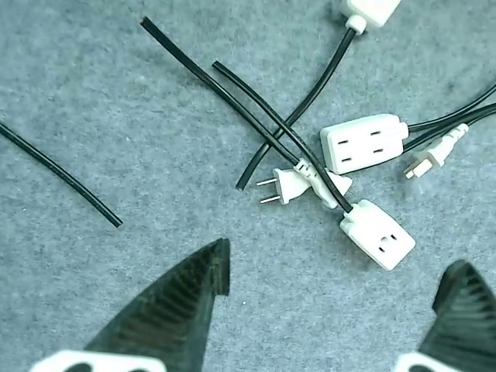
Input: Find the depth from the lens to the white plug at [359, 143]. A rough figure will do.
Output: 23 centimeters
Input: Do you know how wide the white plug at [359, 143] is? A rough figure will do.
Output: 3 centimeters
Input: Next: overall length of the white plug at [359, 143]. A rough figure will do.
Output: 6 centimeters
